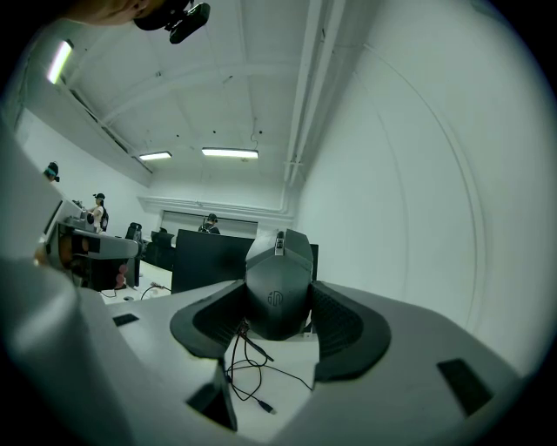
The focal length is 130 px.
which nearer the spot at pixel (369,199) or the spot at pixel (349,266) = spot at pixel (369,199)
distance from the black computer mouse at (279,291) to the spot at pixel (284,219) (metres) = 3.5
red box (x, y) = red box not visible
